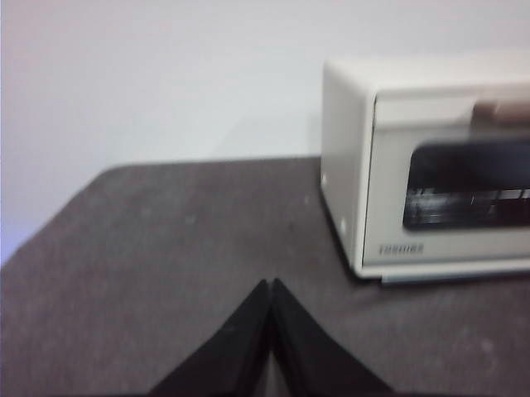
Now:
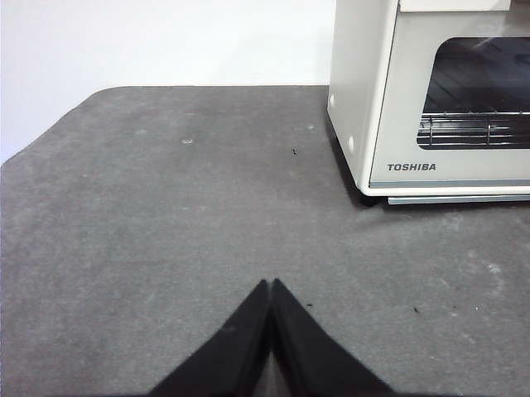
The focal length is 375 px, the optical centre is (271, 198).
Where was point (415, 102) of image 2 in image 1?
[397, 196]
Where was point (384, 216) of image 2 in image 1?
[379, 294]
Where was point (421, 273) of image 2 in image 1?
[418, 355]
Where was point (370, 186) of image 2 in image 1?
[363, 267]
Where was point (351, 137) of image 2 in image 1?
[343, 219]
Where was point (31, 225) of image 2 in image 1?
[43, 315]
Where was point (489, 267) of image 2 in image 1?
[483, 345]
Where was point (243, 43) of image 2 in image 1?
[240, 123]
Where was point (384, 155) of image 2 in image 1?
[374, 238]
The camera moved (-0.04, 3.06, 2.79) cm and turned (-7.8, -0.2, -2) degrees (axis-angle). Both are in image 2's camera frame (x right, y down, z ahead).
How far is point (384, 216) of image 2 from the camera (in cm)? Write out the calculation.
Match in image 1: (379, 294)
Lens distortion: small
Without the rotation = (379, 294) rotated by (7.8, 0.2, 2) degrees = (375, 245)
Shift in y = 245 − 216 = 29 px
Pixels from centre = 245 − 198 = 47 px
Depth = (focal length × move down − pixels from centre × move ahead) ÷ shift = (375 × 3.06 − 47 × 2.79) ÷ 29 = (1147.5 − 131.13) ÷ 29 = 1016.37 ÷ 29 = 35.0 cm
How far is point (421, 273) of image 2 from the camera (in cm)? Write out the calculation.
Match in image 1: (418, 355)
Lens distortion: small
Without the rotation = (418, 355) rotated by (7.8, 0.2, 2) degrees = (408, 303)
Shift in y = 303 − 273 = 30 px
Pixels from centre = 303 − 198 = 105 px
Depth = (focal length × move down − pixels from centre × move ahead) ÷ shift = (375 × 3.06 − 105 × 2.79) ÷ 30 = (1147.5 − 292.95) ÷ 30 = 854.55 ÷ 30 = 28.5 cm
